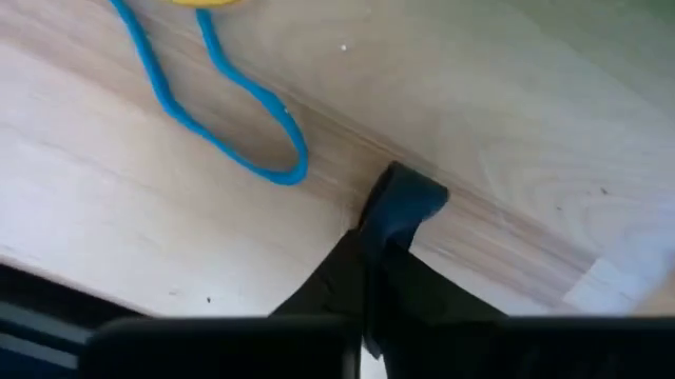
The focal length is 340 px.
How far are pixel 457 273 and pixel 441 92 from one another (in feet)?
0.192

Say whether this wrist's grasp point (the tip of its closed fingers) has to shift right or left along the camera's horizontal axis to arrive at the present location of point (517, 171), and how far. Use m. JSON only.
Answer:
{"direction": "right", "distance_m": 0.043}

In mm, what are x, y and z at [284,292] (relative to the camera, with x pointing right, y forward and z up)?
(-17, 112, -34)

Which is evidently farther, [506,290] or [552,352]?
[506,290]

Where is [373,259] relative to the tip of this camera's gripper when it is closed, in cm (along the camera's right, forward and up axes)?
(-0.1, -1.9, 0.0)

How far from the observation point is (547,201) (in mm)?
103

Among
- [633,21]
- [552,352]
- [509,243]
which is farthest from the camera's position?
[509,243]

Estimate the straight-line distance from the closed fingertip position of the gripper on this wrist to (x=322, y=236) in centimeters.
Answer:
1.6

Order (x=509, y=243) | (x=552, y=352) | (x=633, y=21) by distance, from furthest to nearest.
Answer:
1. (x=509, y=243)
2. (x=633, y=21)
3. (x=552, y=352)

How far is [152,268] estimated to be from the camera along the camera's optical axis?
0.107 meters

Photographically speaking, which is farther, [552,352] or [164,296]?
[164,296]

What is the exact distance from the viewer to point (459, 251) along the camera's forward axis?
0.356 ft

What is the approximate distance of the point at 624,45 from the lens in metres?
0.088

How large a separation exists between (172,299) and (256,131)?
2.52 inches

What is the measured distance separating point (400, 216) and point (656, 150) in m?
0.078

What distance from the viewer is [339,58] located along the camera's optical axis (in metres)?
0.087

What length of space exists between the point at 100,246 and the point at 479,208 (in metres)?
0.116

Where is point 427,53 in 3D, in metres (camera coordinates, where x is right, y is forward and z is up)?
(0.024, 0.087, 0.035)

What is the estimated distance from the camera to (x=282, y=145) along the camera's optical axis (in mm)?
94

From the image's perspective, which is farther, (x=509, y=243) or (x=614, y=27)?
(x=509, y=243)

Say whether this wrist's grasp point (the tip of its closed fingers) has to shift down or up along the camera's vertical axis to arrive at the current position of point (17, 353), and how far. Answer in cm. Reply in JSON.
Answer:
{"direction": "down", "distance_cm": 3.6}

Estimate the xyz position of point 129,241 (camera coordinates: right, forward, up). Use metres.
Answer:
(-0.063, 0.103, -0.016)

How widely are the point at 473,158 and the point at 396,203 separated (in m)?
0.026

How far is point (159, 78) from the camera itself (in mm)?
85

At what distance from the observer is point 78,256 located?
10.5 cm

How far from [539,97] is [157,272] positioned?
124 mm

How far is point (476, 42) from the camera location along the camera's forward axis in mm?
87
